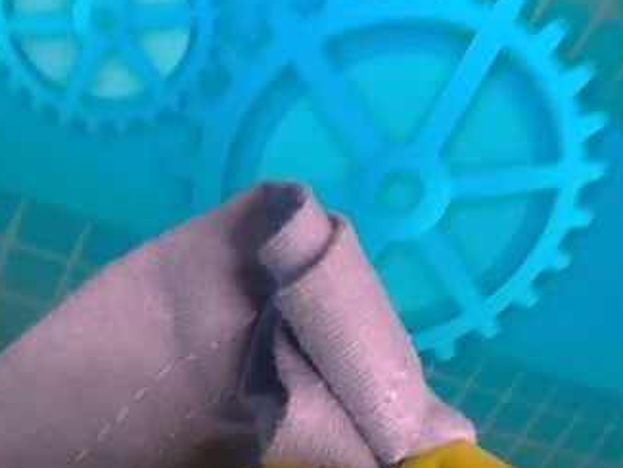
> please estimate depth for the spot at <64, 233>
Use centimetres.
46 cm
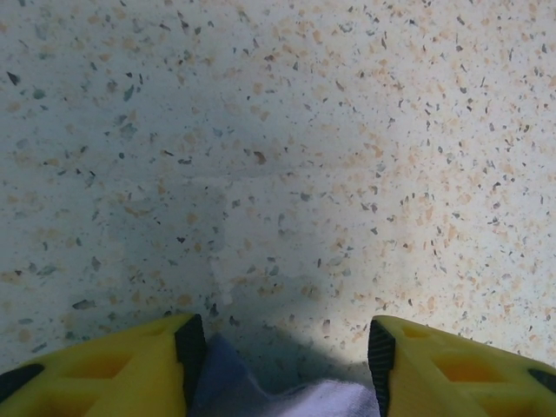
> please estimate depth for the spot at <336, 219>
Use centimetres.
11 cm
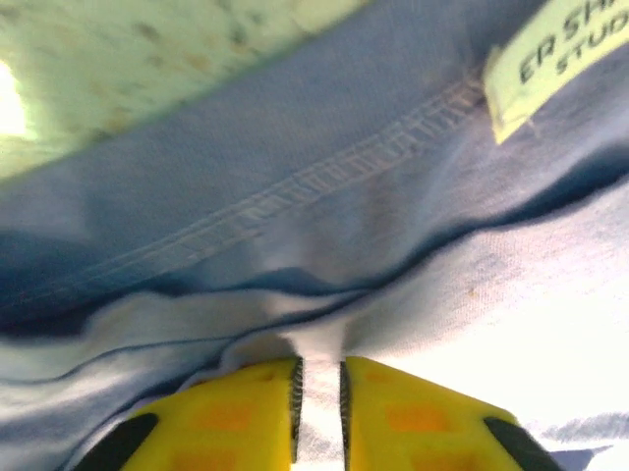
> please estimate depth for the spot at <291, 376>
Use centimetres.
8 cm
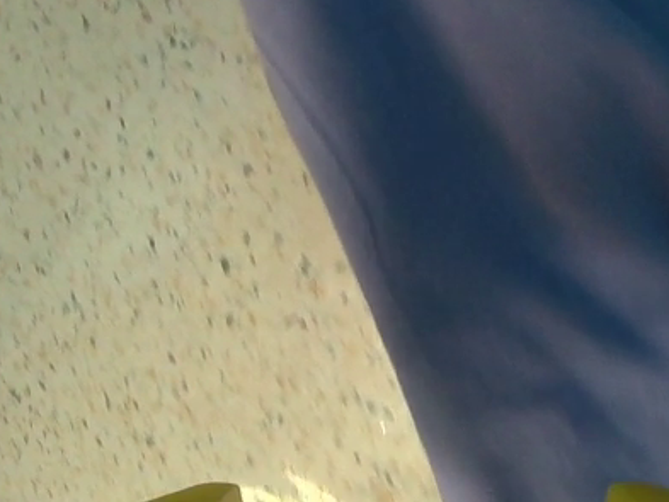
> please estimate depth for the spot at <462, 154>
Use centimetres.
14 cm
